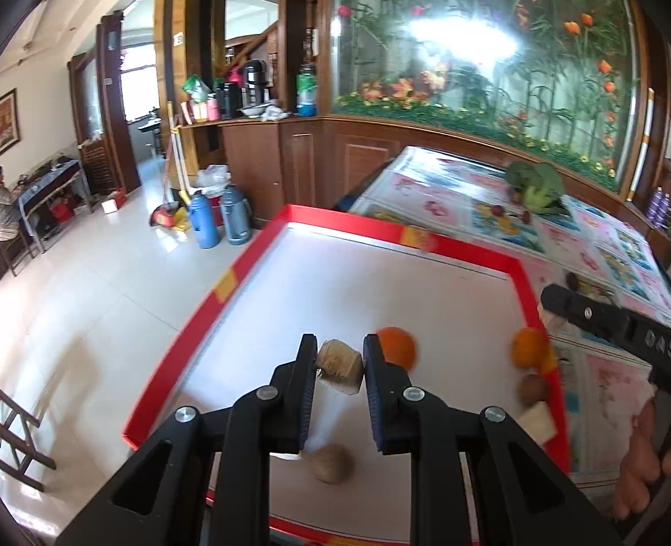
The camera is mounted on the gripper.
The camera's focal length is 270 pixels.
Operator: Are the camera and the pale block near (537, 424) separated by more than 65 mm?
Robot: yes
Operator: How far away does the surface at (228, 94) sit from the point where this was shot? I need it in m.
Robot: 1.211 m
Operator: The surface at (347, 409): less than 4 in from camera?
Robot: no
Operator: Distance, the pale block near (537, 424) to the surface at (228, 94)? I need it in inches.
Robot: 68.3 in
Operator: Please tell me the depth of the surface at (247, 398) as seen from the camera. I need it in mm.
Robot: 73 mm
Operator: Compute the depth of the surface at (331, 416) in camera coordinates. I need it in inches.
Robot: 5.7 in
